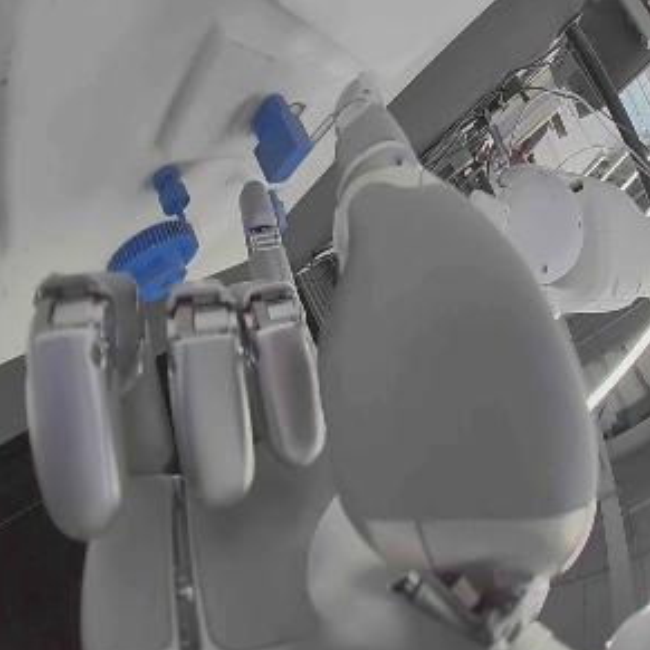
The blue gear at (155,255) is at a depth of 0.16 metres.
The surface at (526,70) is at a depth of 0.37 metres.
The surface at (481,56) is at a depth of 0.23 metres.
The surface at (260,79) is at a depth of 0.10 metres.
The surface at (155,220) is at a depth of 0.15 metres.
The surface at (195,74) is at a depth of 0.08 metres.
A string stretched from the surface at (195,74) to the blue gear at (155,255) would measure 0.10 metres.
